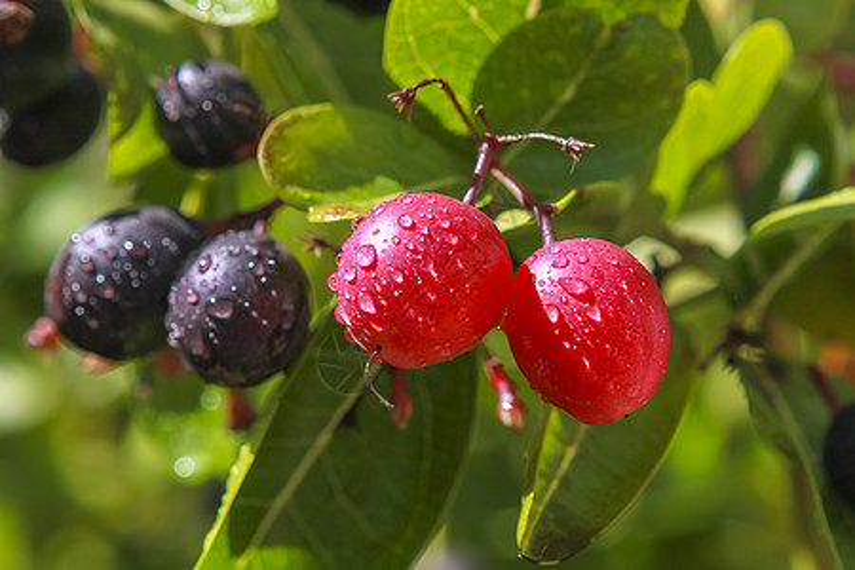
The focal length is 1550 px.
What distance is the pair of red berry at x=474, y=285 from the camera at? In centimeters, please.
7

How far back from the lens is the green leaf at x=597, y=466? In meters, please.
0.08

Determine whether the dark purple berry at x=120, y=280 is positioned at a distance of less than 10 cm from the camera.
yes

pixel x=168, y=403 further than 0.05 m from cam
yes

